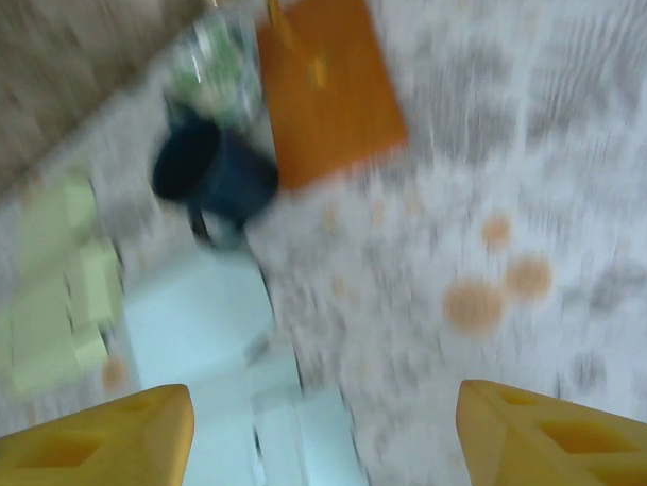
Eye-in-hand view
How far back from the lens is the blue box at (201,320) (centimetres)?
The blue box at (201,320) appears at a camera distance of 41.9 centimetres.
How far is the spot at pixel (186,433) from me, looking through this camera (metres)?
The distance between the lens and the spot at pixel (186,433) is 0.089 metres.
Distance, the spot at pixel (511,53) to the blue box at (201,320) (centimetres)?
A string stretched from the spot at pixel (511,53) to the blue box at (201,320) would measure 36.2 centimetres.
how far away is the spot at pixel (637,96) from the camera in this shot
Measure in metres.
The spot at pixel (637,96) sits 0.264 metres from the camera.
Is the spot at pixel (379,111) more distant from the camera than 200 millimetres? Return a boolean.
True
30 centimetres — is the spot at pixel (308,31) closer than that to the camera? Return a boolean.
False
